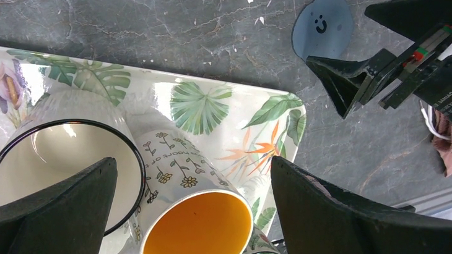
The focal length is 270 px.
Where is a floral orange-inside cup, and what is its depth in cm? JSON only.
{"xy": [192, 219], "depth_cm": 25.4}
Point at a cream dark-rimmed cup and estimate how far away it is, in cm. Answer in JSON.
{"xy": [72, 132], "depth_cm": 23.7}
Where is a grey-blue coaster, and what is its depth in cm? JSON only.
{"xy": [323, 27], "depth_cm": 31.2}
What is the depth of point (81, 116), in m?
0.158
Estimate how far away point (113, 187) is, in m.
0.142
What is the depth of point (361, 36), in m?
0.340
